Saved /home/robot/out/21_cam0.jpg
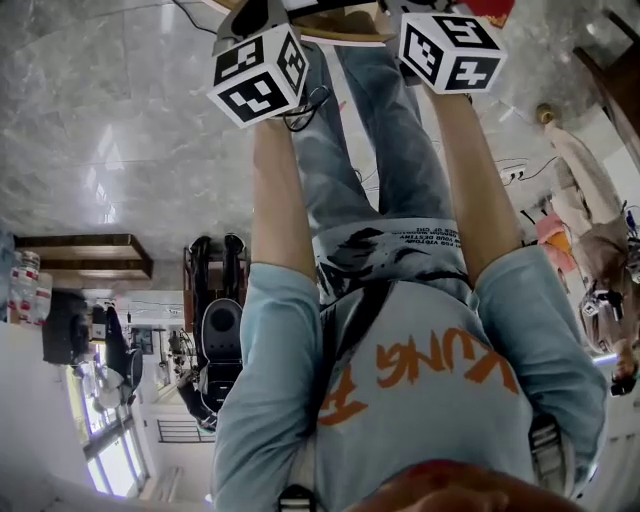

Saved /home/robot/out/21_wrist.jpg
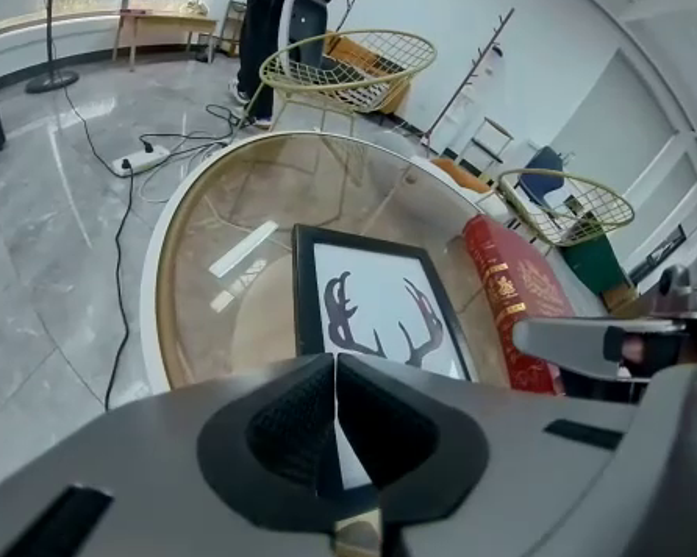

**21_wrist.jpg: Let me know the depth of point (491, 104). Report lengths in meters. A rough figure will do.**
2.01

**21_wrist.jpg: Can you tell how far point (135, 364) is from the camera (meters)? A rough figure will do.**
0.40

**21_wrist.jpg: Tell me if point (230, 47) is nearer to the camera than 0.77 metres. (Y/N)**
N

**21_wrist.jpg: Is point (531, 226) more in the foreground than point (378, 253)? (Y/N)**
N

